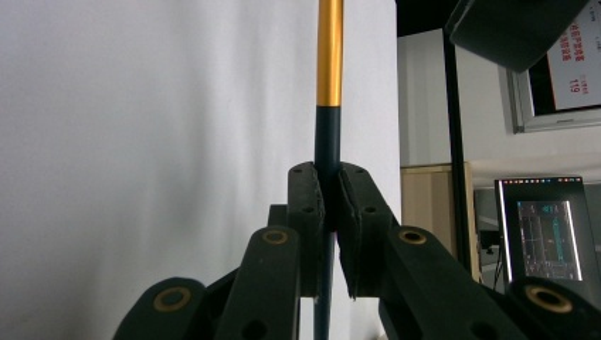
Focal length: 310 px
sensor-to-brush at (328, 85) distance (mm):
92
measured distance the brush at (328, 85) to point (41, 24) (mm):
71
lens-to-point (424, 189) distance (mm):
1415
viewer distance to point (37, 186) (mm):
66
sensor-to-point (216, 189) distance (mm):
115
